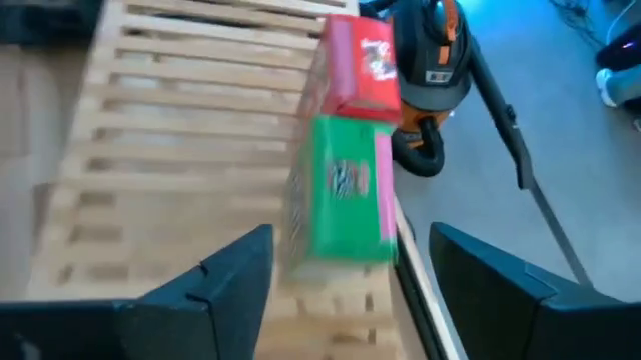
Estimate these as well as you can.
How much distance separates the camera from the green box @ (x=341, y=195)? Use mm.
167 mm
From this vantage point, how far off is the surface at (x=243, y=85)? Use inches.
11.7 in
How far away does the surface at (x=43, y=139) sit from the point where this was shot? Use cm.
39.8 cm
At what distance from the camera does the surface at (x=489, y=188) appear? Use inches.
61.8 in
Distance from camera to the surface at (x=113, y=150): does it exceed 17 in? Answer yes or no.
no
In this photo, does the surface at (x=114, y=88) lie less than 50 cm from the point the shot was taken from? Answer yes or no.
yes
